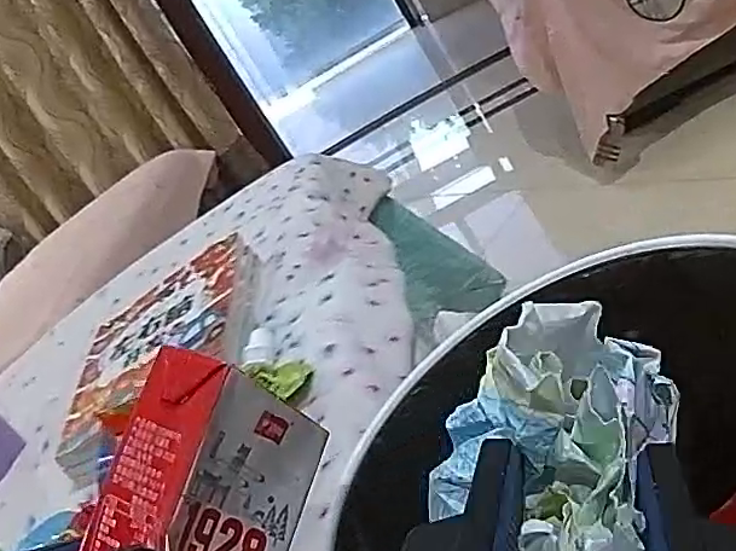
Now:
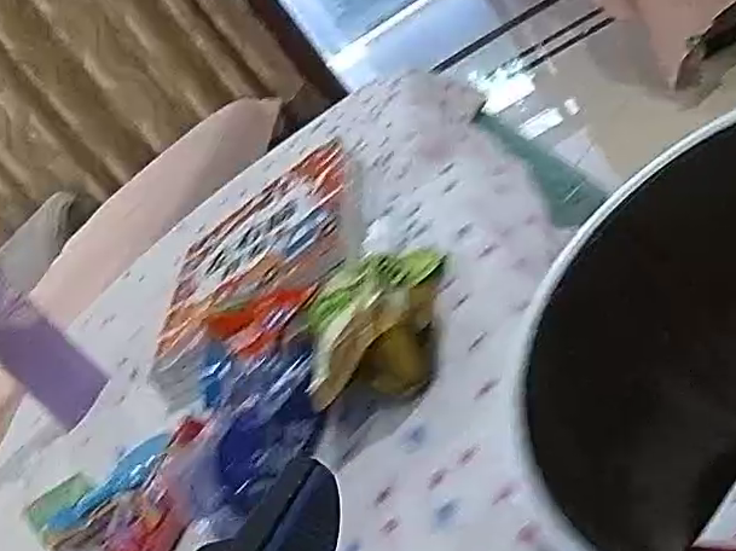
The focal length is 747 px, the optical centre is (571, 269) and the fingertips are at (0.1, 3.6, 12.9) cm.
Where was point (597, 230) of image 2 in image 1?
[425, 374]
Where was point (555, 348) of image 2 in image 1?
[377, 483]
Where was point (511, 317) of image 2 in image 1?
[352, 446]
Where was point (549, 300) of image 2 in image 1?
[374, 440]
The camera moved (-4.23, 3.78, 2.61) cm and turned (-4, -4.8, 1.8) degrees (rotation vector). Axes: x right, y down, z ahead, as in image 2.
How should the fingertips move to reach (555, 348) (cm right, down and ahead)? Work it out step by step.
Match in image 1: (377, 483)
Lens distortion: too large to triangulate
Depth by eye: about 24.9 cm
Right of the camera = (x - centre x) * depth / focal length = (555 - 571) * 24.9 / 747 = -0.5 cm
Down from the camera = (y - centre y) * depth / focal length = (348 - 269) * 24.9 / 747 = 2.6 cm
From the fingertips = (right, down, depth) - fingertips = (-0.5, 2.6, 24.9) - (0.1, 3.6, 12.9) = (-0.6, -1.0, 12.0) cm
If I closed now, would that point be between the fingertips? no
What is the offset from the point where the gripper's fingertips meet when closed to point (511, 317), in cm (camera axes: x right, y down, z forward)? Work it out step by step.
Match in image 1: (352, 446)
Lens distortion: too large to triangulate
Depth by eye: about 30.8 cm
Right of the camera = (x - centre x) * depth / focal length = (511 - 571) * 30.8 / 747 = -2.5 cm
Down from the camera = (y - centre y) * depth / focal length = (317 - 269) * 30.8 / 747 = 2.0 cm
From the fingertips = (right, down, depth) - fingertips = (-2.5, 2.0, 30.8) - (0.1, 3.6, 12.9) = (-2.6, -1.6, 17.9) cm
If I closed now, would that point be between the fingertips? no
